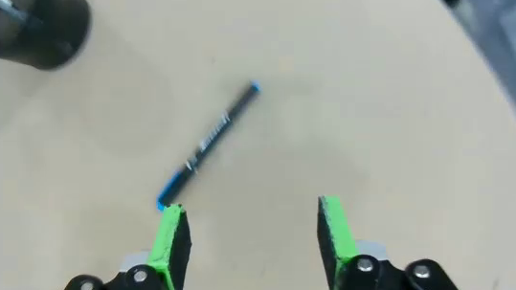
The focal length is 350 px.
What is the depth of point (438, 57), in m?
0.29
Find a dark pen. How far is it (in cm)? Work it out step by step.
Location: (208, 145)
Endpoints: (157, 208), (257, 82)
Size in the image = sqrt((257 - 157)^2 + (208 - 82)^2) = 161 px
True size ≈ 13.3 cm
Distance from the camera = focal length * true size / size in the image = 350 * 13.3 / 161 = 28.9 cm
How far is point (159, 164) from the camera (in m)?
0.28
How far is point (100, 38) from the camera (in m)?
0.28
